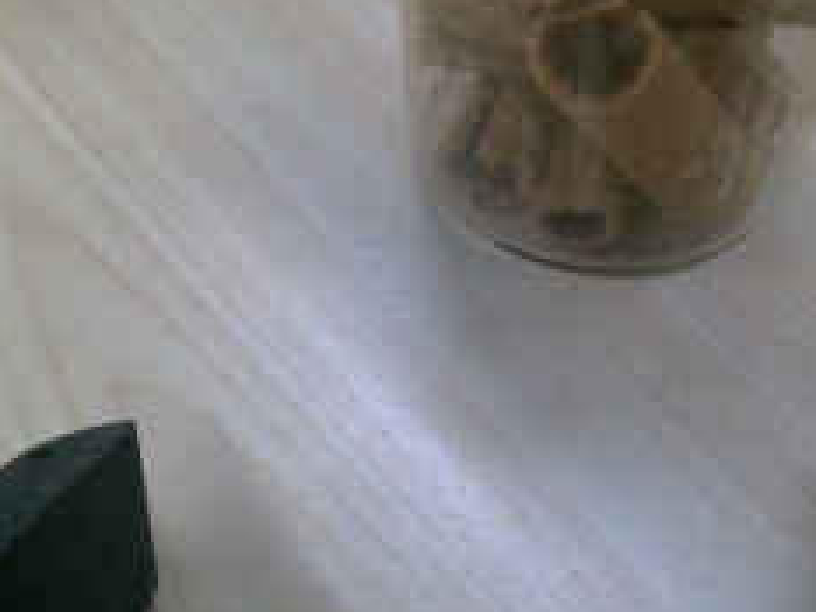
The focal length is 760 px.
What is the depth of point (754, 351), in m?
0.112
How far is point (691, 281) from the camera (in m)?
0.118
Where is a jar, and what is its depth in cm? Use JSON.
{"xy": [618, 99], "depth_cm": 9.3}
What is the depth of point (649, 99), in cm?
9.3
